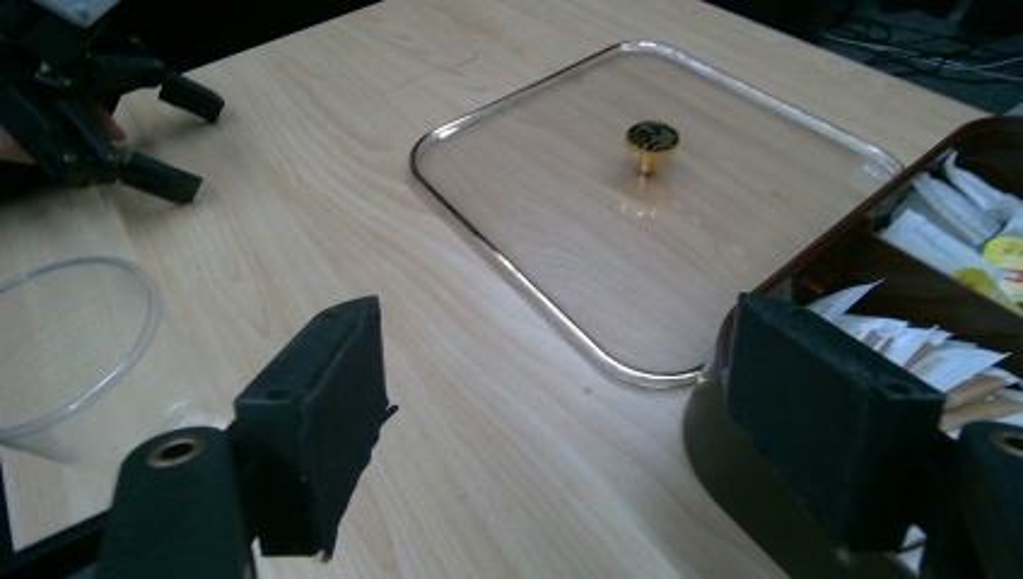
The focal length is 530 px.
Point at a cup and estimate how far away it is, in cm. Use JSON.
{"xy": [68, 379], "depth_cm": 20.0}
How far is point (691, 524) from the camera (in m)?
0.210
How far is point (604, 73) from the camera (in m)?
0.422
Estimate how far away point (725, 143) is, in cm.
35.9
